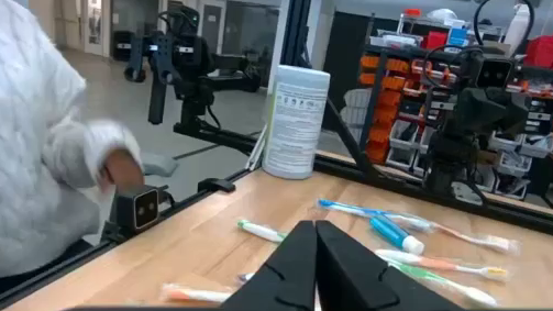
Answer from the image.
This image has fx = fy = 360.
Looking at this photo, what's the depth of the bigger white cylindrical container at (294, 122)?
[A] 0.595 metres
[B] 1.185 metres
A
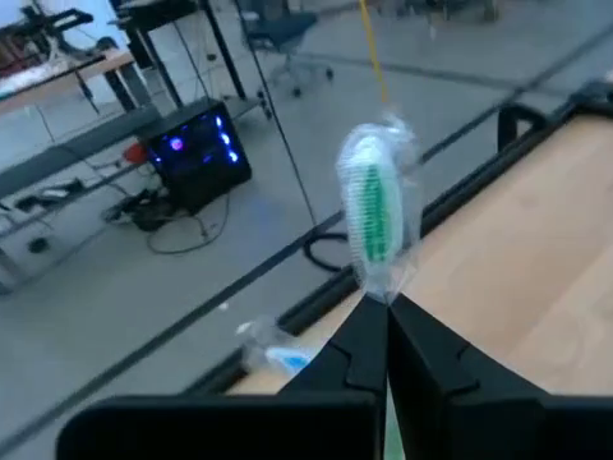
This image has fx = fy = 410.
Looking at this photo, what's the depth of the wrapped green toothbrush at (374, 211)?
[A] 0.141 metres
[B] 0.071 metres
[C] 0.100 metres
C
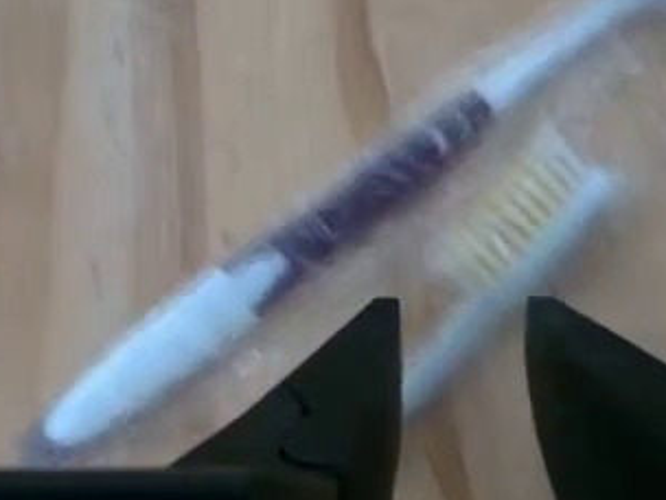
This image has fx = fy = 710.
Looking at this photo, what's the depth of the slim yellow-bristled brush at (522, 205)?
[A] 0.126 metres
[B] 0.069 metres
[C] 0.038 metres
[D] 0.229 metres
A
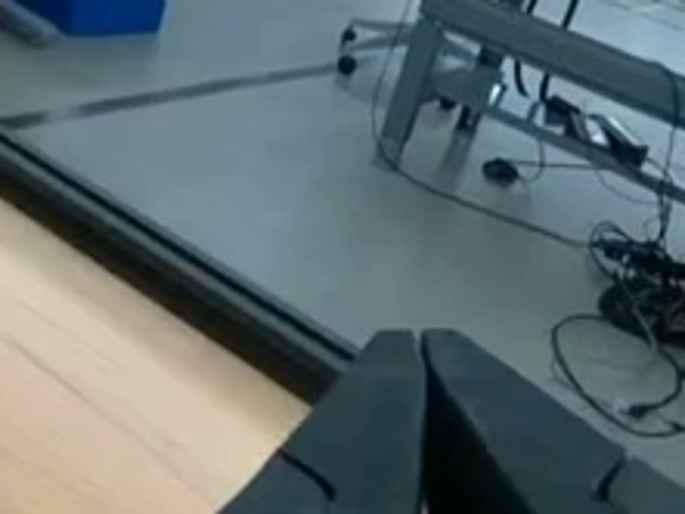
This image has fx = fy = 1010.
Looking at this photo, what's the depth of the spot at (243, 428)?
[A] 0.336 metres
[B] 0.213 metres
A
